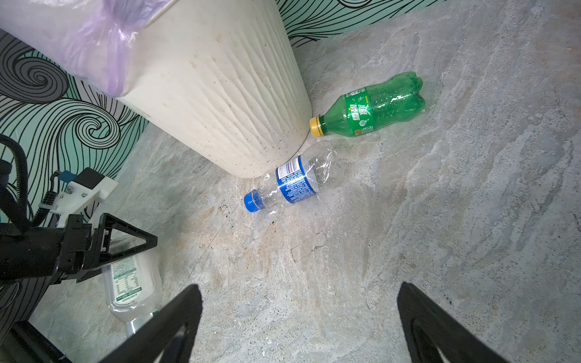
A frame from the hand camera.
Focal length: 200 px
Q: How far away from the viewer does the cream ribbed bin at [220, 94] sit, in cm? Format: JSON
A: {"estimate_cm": 23.1}
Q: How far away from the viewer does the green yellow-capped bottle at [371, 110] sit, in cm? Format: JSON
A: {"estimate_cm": 28.1}
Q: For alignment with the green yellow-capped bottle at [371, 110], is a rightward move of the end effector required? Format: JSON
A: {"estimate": true}
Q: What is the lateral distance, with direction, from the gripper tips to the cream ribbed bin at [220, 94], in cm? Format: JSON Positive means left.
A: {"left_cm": 8.6}
